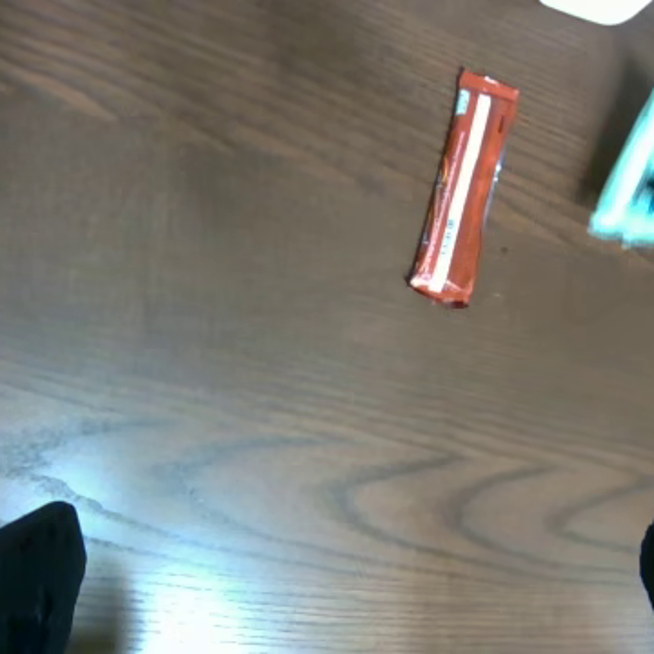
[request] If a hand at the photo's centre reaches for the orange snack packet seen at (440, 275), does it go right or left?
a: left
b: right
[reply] b
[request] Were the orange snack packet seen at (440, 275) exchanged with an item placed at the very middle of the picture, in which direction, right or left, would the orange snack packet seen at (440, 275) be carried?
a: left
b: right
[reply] a
